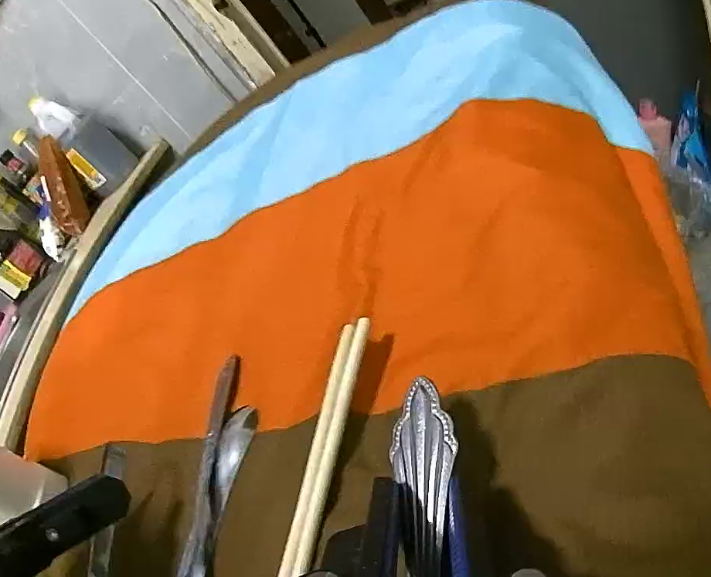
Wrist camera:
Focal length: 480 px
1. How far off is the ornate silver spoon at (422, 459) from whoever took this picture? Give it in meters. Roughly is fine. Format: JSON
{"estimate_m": 0.11}
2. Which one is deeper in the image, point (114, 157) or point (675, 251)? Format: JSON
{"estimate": "point (114, 157)"}
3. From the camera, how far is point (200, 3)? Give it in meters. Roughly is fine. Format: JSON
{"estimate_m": 0.61}
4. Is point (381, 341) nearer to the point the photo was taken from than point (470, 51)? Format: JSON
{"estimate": true}
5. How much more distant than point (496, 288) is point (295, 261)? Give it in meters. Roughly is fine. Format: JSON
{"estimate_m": 0.08}
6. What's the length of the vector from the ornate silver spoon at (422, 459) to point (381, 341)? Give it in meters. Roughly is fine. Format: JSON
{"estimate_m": 0.07}
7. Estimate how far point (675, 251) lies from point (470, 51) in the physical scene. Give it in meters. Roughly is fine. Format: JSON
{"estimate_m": 0.18}
